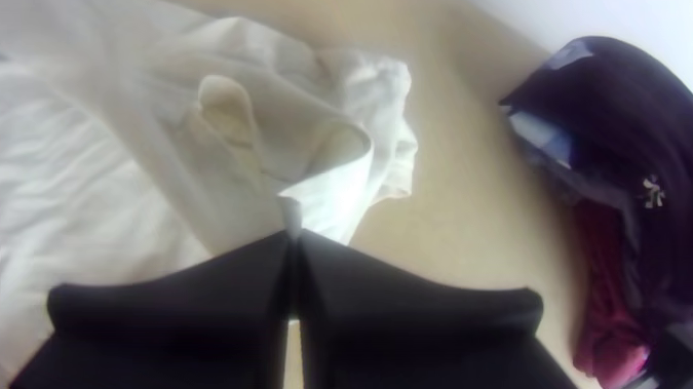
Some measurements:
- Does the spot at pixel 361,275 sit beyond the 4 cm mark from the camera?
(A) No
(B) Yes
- B
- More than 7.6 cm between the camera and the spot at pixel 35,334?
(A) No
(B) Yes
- B
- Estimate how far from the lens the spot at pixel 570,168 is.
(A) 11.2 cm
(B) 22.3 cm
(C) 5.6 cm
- B
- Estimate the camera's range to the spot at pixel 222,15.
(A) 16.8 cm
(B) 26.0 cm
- B
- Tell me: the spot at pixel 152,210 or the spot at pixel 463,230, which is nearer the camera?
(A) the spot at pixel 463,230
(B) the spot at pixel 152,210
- B
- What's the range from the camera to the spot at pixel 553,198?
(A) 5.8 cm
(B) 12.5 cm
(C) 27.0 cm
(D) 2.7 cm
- C
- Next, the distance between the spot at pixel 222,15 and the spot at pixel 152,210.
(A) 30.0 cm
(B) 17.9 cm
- B
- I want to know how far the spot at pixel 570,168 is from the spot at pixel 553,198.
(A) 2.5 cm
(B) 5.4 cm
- B
